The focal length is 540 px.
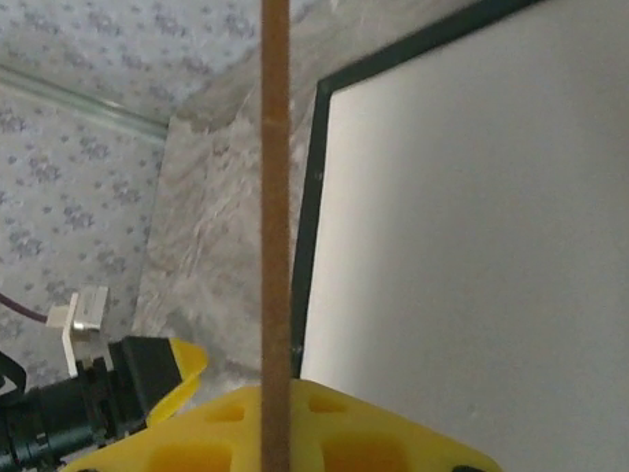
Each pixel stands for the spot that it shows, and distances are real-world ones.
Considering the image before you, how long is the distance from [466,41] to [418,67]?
0.043 metres

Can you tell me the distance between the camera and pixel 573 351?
0.284m

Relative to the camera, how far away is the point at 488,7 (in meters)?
0.368

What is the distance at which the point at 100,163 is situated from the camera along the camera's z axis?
0.815 meters

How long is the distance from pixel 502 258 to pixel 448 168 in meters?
0.078

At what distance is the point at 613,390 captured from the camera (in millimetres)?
266

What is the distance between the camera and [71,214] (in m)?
0.777

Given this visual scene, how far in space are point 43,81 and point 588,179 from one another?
29.74 inches

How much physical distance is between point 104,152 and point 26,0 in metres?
0.271

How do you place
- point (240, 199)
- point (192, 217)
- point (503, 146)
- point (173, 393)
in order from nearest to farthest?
point (503, 146) → point (173, 393) → point (240, 199) → point (192, 217)

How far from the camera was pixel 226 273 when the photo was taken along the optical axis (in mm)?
578

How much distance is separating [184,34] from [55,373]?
0.497m

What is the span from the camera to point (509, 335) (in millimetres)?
313

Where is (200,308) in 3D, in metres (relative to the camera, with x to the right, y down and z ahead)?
(-0.131, 0.082, 0.609)

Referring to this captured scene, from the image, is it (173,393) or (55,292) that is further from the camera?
(55,292)

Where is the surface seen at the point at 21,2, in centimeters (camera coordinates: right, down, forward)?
(-35.3, -28.2, 60.0)

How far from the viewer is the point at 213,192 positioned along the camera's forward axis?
65.3cm

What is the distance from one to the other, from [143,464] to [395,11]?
45.6 centimetres

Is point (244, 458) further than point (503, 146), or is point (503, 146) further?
point (503, 146)

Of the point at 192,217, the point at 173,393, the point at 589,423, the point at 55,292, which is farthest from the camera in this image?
the point at 55,292

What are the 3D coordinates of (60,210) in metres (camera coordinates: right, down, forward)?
(-0.379, -0.038, 0.768)

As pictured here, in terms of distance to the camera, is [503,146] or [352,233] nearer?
[503,146]

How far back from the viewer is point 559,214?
304mm
